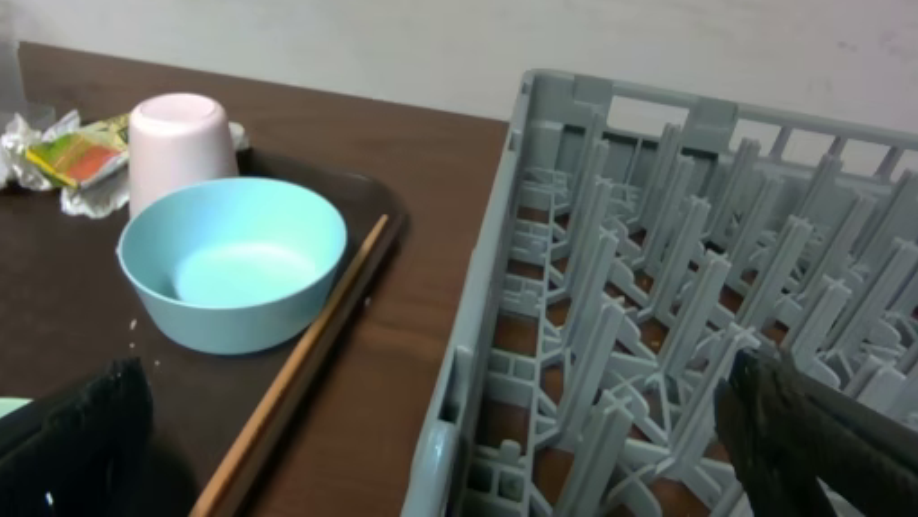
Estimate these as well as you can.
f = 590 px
Would you mind estimating how wide the small bowl @ (x=233, y=247) is? No need to be exact.
Answer:
11 centimetres.
How far does the brown tray lie from the point of view of this shot? No need to be exact.
Answer:
31 centimetres.
Estimate the distance from the camera to the chopstick. No need to be exact.
Answer:
27 centimetres.
